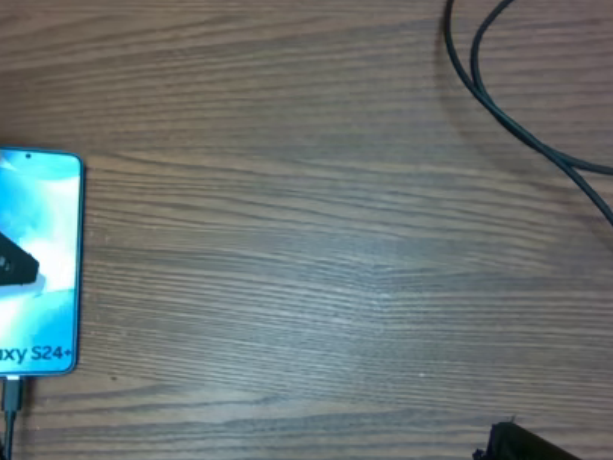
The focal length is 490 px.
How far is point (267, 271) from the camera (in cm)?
33.3
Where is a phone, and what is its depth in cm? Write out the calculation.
Position in the image: (15, 320)
Edges: (12, 375), (21, 148)
Apparent size = √((21 − 12)² + (375 − 148)²) = 227 px
True size ≈ 16.3 cm
Depth = focal length × true size ÷ apparent size = 490 × 16.3 ÷ 227 = 35.2 cm
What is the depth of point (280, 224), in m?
0.34
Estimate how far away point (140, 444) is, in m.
0.32
